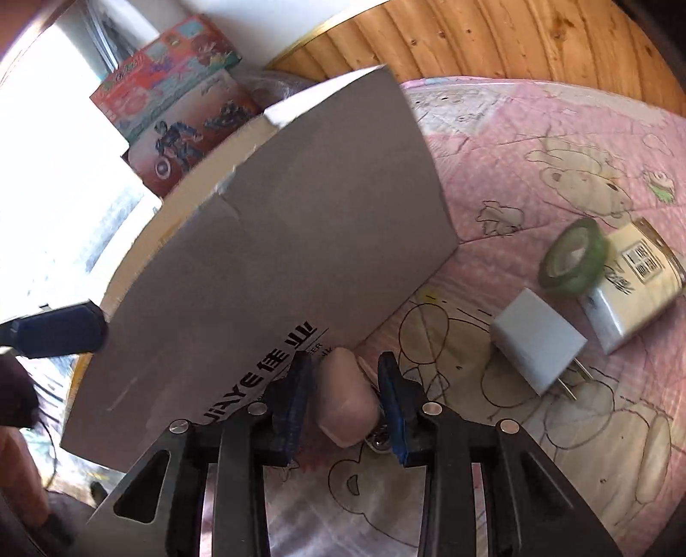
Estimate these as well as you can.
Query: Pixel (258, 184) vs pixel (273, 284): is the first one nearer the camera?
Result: yep
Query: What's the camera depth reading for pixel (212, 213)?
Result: 7.9 cm
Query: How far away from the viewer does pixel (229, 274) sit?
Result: 9.3 cm
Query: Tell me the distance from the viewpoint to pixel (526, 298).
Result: 10.2 cm
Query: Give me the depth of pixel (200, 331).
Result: 9.6 cm
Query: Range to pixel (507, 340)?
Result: 9.9 cm
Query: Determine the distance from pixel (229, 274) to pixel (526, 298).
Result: 12.9 cm
